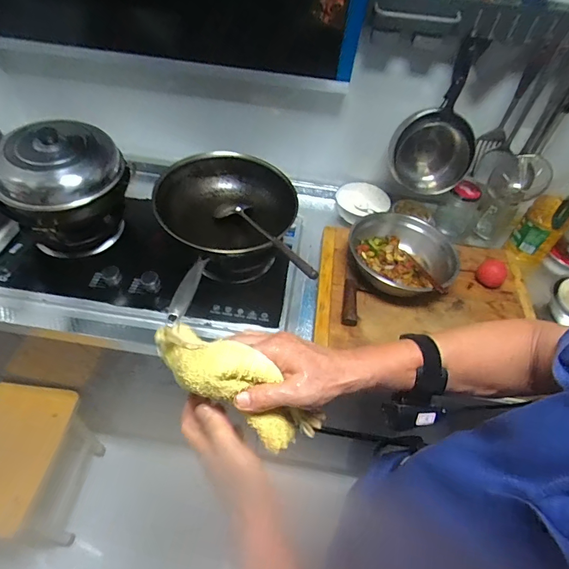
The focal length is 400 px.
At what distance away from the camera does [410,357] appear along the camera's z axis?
1.405 feet

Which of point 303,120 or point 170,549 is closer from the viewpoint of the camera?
point 303,120

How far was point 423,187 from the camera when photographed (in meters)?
1.022

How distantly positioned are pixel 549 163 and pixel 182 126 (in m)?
0.957

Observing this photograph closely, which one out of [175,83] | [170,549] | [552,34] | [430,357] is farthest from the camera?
[170,549]

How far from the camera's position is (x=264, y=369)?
1.285ft

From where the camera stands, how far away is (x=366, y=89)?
2.968ft

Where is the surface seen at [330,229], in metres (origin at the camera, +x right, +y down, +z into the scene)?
(0.116, -0.141, 1.022)

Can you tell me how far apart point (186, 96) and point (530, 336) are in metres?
0.986

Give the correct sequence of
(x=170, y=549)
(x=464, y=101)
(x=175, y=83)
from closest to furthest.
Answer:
(x=464, y=101), (x=175, y=83), (x=170, y=549)

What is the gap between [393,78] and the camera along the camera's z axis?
34.67 inches

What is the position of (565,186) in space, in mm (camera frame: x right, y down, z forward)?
(644, -224, 919)

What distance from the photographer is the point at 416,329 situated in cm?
84.5

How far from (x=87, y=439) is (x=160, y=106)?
1.132 m

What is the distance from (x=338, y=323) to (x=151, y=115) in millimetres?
818

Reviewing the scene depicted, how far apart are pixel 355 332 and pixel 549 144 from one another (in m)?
0.605

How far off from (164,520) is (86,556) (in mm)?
257

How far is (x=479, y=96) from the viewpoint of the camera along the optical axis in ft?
2.826

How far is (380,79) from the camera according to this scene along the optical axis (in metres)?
0.889

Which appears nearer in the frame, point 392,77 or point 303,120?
point 392,77

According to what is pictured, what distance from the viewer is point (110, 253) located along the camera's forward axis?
1133 millimetres

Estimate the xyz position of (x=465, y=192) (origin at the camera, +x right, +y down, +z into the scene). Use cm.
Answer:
(45.3, -23.0, 100.6)

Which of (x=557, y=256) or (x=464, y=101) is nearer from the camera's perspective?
(x=464, y=101)
